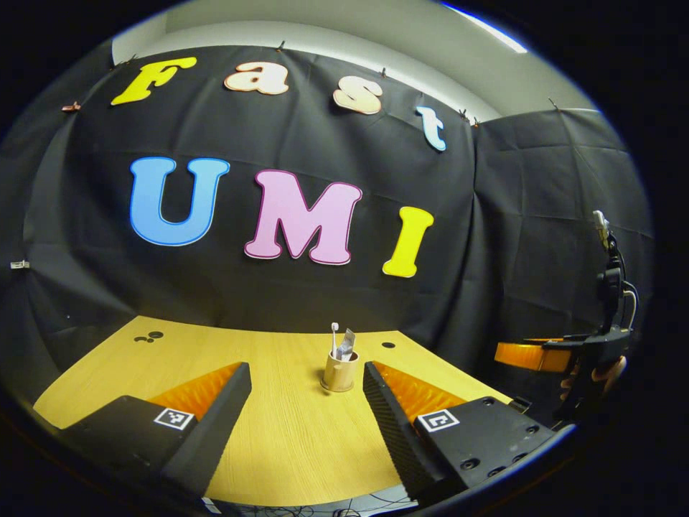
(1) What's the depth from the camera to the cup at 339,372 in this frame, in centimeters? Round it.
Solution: Looking through the camera, the cup at 339,372 is about 48 cm away.
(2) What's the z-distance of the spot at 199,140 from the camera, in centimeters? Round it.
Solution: The spot at 199,140 appears at a camera distance of 48 cm.
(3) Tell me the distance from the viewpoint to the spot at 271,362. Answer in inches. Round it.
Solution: The z-distance from the camera to the spot at 271,362 is 22 in.
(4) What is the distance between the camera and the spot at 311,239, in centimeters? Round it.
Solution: The distance from the camera to the spot at 311,239 is 71 cm.
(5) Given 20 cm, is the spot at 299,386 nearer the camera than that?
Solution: No
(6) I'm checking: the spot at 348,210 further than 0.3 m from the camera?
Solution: Yes
